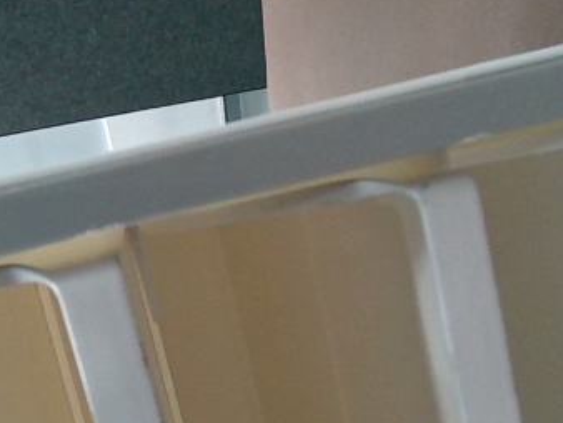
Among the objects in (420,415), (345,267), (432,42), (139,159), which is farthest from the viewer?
(432,42)

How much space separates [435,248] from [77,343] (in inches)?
2.69

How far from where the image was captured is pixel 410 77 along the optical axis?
337 mm

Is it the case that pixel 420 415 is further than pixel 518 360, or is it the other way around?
pixel 518 360

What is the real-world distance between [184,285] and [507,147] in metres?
0.146

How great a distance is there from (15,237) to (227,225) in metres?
0.150

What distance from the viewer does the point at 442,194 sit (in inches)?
4.94

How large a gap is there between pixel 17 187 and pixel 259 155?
0.127ft

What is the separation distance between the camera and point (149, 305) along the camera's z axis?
0.117 m

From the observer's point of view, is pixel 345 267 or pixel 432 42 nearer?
pixel 345 267

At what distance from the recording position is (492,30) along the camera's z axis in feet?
0.873

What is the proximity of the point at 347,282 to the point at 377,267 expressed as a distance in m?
0.028

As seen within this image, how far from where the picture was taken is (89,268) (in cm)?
10.4

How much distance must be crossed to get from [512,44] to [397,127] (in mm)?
161

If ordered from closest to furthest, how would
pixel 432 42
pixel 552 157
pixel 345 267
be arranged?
pixel 552 157, pixel 345 267, pixel 432 42

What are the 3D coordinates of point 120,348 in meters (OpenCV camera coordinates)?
(-0.027, 0.023, 0.106)

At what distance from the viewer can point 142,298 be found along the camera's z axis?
0.363 ft

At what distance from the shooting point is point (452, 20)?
292 mm

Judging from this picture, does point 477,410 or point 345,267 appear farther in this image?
point 345,267

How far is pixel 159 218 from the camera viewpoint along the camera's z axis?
10.4 centimetres

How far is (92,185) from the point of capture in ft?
0.324

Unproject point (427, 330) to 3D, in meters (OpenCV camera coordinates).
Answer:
(0.031, 0.025, 0.139)

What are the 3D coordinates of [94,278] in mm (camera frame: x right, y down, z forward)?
(-31, 11, 104)
